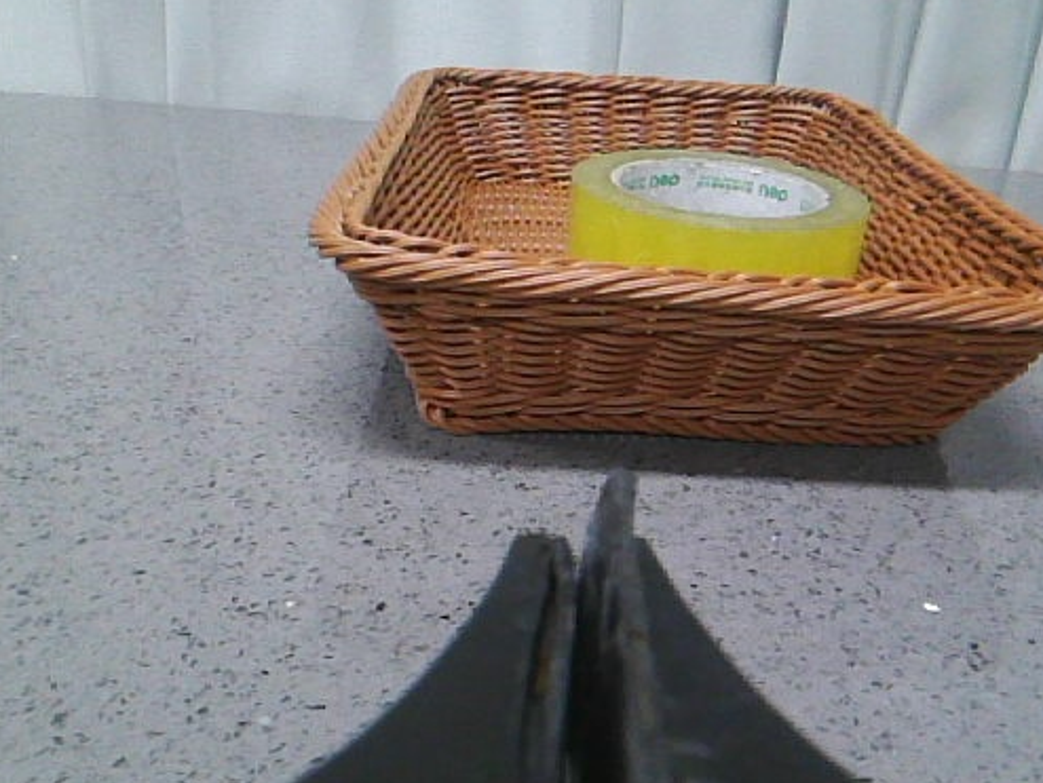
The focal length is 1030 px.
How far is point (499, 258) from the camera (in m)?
0.278
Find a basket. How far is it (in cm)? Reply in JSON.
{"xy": [516, 336], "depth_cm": 29.3}
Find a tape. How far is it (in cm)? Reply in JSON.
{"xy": [647, 205], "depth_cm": 35.3}
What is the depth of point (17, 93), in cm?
73.3
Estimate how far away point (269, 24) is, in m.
0.719
